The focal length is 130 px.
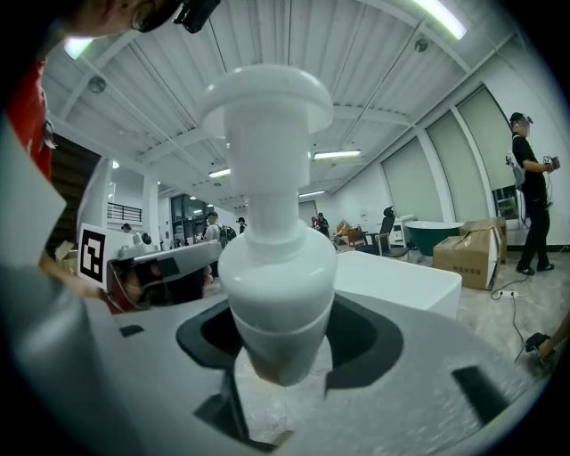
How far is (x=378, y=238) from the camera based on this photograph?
1.79 m

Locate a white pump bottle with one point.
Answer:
(272, 268)

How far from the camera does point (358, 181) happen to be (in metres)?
4.68

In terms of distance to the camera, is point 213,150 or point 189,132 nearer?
point 189,132

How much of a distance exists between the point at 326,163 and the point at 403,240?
3.09m

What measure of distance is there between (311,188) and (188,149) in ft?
14.44

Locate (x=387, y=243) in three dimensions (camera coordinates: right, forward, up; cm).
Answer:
(170.9, 193.1, -30.3)

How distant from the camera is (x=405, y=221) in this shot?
269.6 centimetres

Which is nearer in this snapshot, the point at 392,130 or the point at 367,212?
the point at 392,130

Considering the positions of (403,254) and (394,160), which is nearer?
(403,254)

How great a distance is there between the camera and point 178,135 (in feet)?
5.73

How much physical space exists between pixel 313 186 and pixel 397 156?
3182 mm

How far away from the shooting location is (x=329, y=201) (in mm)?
5720

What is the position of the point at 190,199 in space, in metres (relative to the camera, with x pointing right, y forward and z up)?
(-3.949, 4.819, 1.093)

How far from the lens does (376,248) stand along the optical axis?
1956 millimetres

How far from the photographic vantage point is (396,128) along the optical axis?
7.535 feet

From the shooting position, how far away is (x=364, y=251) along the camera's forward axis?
216.1 centimetres

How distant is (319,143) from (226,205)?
13.607 ft
